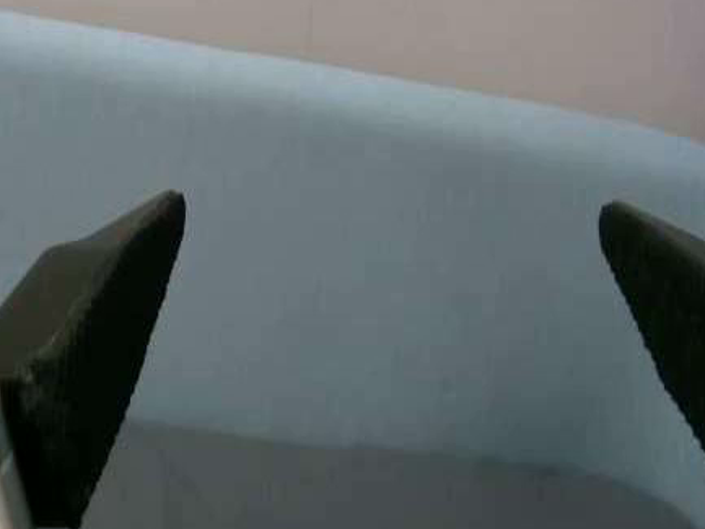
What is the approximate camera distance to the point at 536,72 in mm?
446

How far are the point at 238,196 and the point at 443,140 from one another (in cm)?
13.2

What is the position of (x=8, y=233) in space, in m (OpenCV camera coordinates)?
(-0.218, -0.015, 0.329)

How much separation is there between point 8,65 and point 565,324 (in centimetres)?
38.2

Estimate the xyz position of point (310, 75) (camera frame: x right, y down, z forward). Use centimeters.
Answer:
(-2.7, -9.1, 33.4)

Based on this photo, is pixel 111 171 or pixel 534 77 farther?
pixel 534 77

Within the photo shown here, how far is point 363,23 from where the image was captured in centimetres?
42.8

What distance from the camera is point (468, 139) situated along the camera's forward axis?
333 mm

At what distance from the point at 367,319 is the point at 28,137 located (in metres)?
0.231

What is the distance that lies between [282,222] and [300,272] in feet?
0.097

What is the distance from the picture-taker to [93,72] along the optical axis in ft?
1.027

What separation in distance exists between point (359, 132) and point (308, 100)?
0.115 ft

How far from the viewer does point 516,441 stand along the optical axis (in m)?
0.412

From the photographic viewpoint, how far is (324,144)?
326 mm

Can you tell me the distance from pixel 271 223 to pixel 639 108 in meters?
0.339

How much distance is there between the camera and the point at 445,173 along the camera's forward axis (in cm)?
33.4

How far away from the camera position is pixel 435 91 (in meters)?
0.352

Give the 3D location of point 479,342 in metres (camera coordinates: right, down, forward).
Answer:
(0.090, 0.041, 0.376)

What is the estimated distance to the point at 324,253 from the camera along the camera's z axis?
0.343 meters
